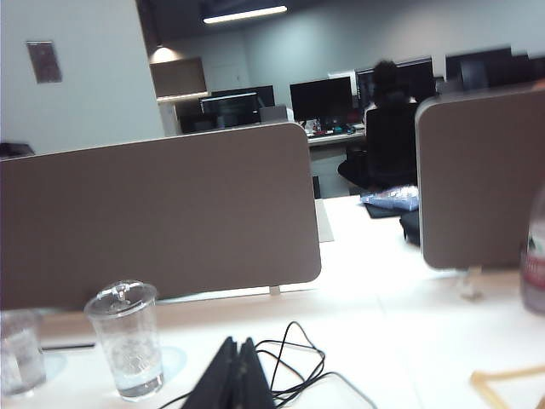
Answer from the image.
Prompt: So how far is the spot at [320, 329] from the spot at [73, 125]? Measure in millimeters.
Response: Approximately 2045 mm.

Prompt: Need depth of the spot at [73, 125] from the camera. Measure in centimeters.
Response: 217.6 cm from the camera.

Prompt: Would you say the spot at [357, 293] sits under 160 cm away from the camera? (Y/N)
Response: Y

